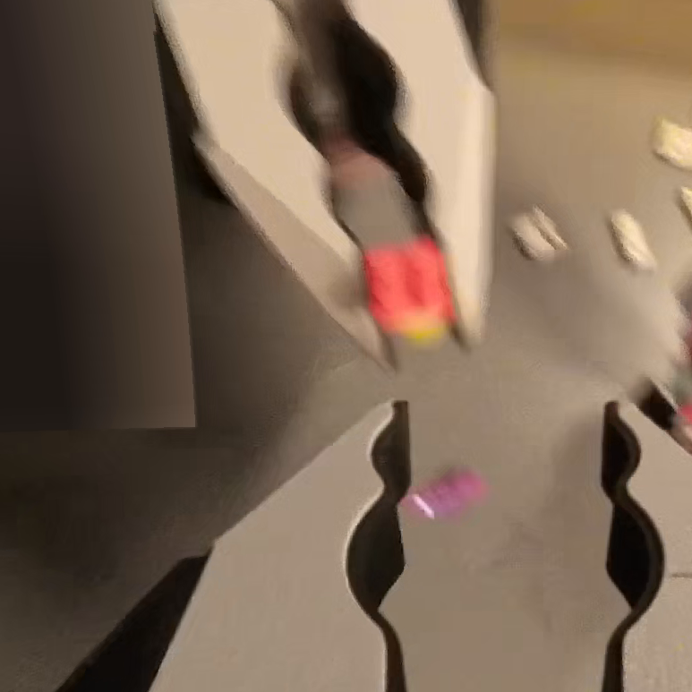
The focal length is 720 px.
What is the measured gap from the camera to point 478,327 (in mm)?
268

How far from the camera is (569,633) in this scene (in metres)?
0.206

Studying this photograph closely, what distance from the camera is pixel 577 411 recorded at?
0.247m

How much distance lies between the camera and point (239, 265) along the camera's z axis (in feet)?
0.945

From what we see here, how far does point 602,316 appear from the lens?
0.268 m

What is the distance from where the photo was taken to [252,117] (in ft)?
0.605

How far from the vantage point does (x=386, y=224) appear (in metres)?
0.291

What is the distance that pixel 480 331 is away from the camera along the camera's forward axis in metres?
0.268

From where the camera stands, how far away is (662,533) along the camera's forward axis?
0.088 metres
